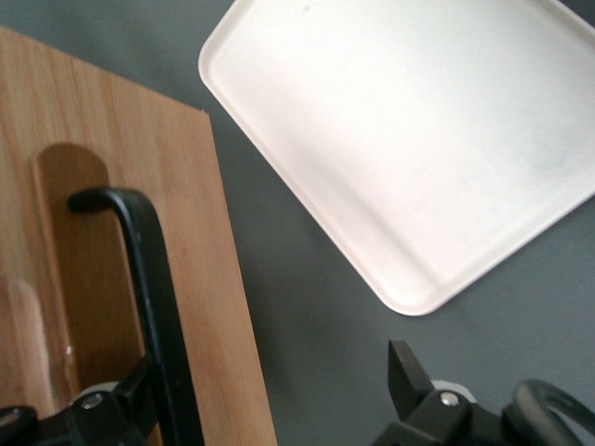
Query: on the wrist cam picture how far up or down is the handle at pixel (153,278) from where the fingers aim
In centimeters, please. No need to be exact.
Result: 4 cm up
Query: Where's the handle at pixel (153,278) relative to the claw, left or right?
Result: left
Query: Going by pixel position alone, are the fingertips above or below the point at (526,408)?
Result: above
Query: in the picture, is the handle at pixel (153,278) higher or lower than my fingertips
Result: higher
